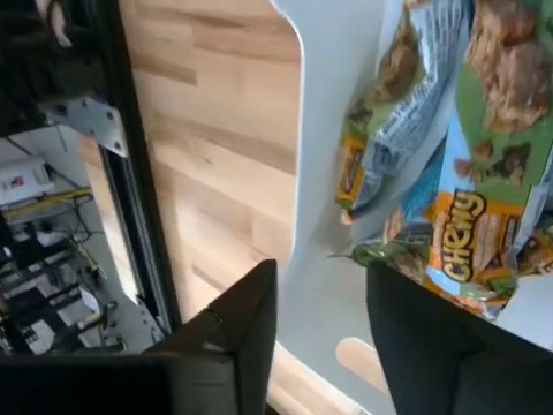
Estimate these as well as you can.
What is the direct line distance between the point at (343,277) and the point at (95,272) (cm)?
421.1
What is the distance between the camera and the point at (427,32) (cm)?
13.7
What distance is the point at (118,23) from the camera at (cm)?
32.4
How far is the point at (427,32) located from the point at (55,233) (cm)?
380.5
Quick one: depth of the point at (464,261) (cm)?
13.5
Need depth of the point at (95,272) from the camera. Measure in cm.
391.1
